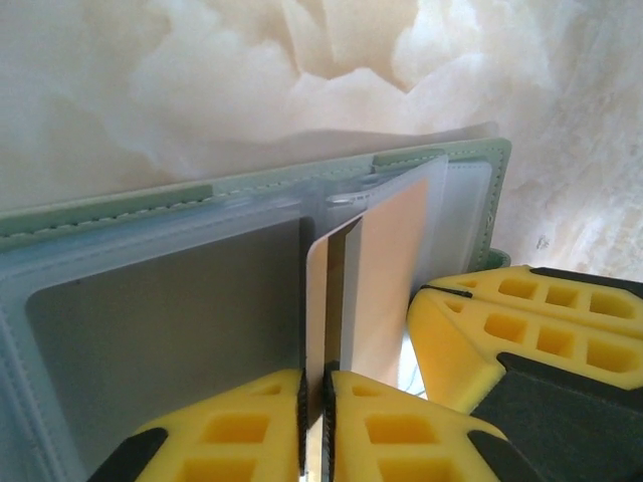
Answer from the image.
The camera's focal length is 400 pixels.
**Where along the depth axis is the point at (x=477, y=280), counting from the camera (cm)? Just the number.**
12.7

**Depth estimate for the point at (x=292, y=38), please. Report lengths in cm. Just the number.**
7.8

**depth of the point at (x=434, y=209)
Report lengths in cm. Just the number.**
11.7

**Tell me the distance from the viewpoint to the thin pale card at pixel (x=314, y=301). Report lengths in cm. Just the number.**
8.1

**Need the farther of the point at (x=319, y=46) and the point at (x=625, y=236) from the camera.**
point at (x=625, y=236)

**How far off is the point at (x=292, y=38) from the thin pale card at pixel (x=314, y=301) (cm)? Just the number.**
5.3

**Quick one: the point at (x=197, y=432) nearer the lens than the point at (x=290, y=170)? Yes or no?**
yes

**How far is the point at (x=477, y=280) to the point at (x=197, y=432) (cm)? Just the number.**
9.7

